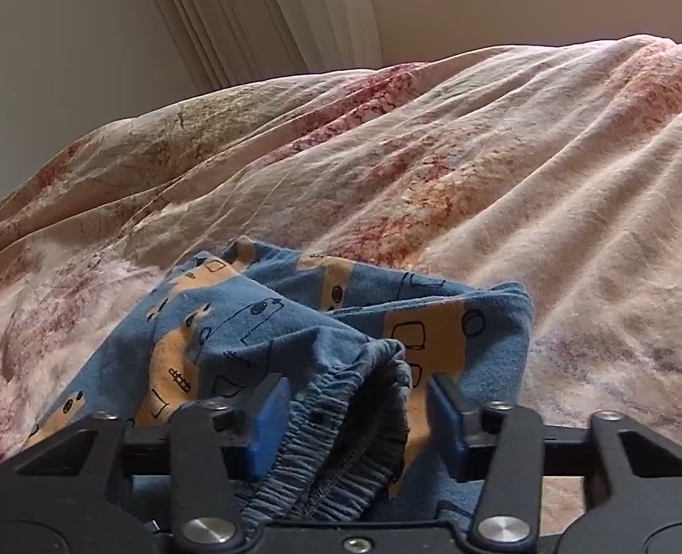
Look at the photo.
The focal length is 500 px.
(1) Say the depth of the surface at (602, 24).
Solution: Approximately 121.6cm.
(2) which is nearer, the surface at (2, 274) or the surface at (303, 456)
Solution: The surface at (303, 456).
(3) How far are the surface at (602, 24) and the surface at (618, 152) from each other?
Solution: Approximately 134.3cm.
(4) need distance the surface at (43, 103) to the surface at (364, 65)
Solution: Approximately 131.9cm.
